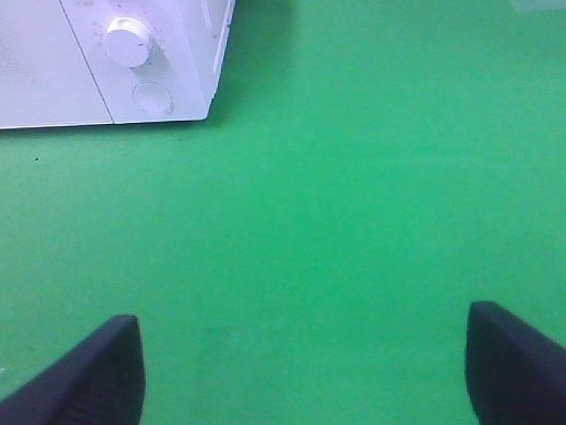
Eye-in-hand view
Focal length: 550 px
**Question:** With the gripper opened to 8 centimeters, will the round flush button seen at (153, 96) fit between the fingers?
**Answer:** yes

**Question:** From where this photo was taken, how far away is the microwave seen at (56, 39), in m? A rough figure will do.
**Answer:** 0.46 meters

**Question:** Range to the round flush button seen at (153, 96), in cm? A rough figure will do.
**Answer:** 50 centimeters

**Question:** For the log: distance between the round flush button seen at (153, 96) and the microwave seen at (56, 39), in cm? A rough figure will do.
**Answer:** 9 centimeters

